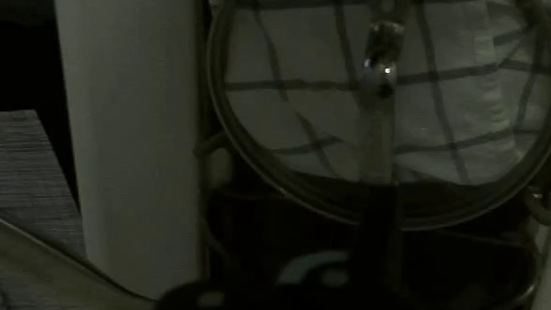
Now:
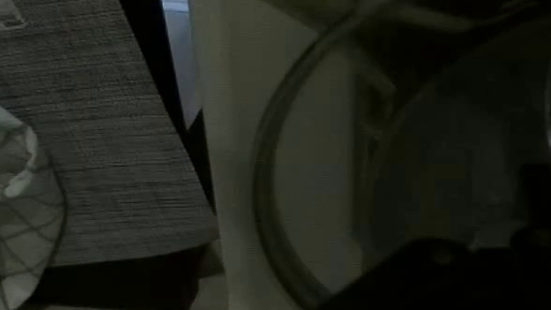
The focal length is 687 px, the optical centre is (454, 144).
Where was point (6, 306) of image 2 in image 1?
out of view
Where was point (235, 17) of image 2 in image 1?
[118, 261]
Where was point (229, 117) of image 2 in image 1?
out of view
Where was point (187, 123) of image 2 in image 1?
hidden
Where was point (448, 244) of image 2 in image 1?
on the gripper
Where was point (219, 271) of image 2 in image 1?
out of view
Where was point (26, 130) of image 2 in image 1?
out of view
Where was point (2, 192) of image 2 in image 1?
out of view
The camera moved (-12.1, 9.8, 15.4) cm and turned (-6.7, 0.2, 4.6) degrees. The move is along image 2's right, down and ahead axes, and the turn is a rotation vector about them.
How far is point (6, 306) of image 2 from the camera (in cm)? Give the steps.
In image 1: out of view, so can't triangulate
Depth by eye ≈ 62.3 cm
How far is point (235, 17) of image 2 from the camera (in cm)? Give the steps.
In image 1: (118, 261)
Lens distortion: small
Without the rotation = (118, 261) rotated by (6.7, -0.2, -4.6) degrees = (127, 206)
Parallax in y = 206 − 17 = 189 px
Pixels from centre = 206 − 144 = 62 px
Depth = (focal length × move down − pixels from centre × move ahead) ÷ parallax = (687 × 9.8 − 62 × 15.4) ÷ 189 = (6732.6 − 954.8) ÷ 189 = 5777.8 ÷ 189 = 30.6 cm
